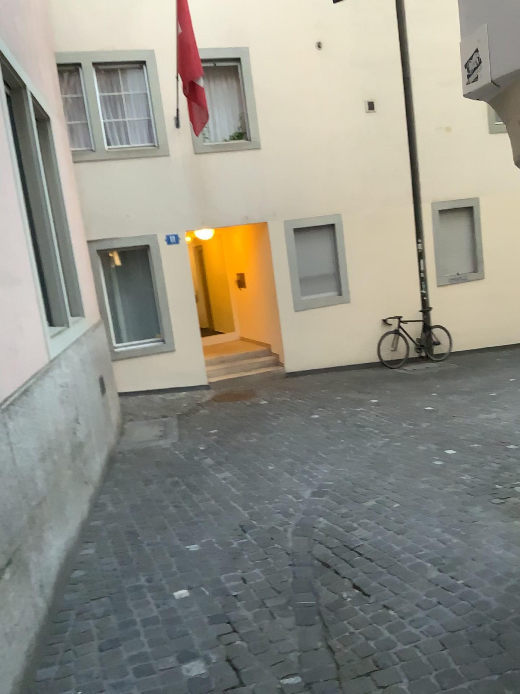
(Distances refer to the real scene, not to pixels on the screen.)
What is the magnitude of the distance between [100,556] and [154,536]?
0.38 metres

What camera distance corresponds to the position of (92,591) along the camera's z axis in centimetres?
316

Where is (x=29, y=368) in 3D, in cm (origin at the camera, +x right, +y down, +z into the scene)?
(-135, 17, 340)

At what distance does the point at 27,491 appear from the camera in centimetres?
297

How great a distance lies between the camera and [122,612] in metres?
2.92

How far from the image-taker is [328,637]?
8.44ft

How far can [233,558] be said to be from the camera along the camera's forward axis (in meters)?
3.43

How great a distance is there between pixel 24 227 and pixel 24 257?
0.34 m

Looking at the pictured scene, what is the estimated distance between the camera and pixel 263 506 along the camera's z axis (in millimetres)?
4207

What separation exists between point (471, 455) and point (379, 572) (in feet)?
6.95

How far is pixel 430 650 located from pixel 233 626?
912 mm

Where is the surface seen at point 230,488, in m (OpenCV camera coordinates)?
(-0.23, 1.20, 4.68)

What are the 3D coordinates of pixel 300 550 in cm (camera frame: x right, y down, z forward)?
(25, 126, 345)

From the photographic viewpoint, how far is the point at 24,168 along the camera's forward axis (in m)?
4.91

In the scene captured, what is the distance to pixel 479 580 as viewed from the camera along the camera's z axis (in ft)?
9.22

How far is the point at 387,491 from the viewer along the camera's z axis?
425 centimetres
